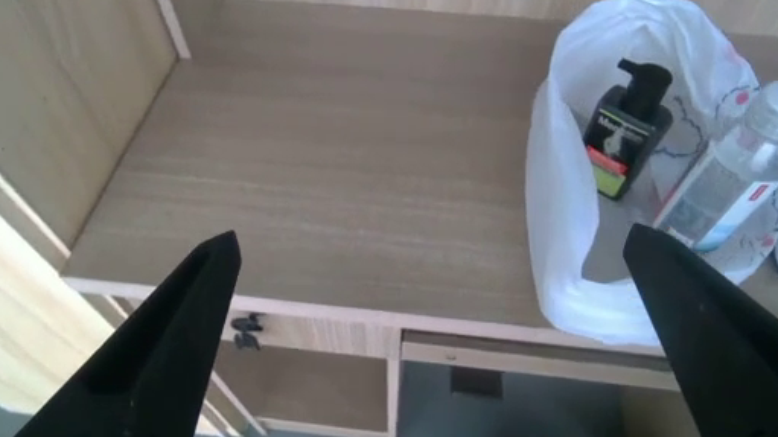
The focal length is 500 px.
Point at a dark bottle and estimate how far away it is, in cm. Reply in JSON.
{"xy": [629, 125], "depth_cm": 43.3}
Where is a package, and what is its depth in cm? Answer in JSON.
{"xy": [643, 26], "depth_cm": 47.5}
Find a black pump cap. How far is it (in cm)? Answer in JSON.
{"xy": [649, 84], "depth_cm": 40.9}
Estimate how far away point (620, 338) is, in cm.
38.3
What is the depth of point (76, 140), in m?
0.46
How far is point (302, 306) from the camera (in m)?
0.44
